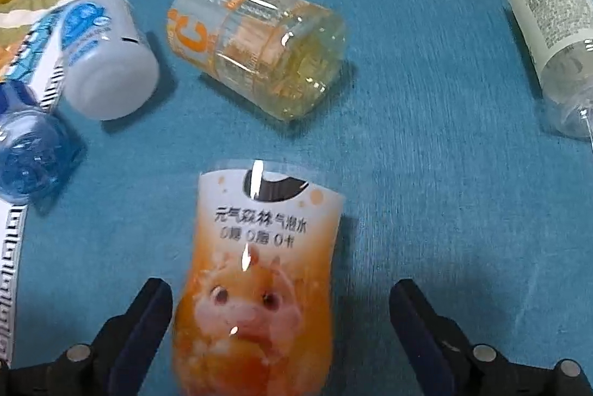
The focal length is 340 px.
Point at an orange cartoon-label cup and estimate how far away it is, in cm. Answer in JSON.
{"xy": [258, 287], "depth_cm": 10.3}
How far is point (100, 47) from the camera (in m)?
0.150
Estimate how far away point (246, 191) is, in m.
0.111
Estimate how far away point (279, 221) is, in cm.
10.9
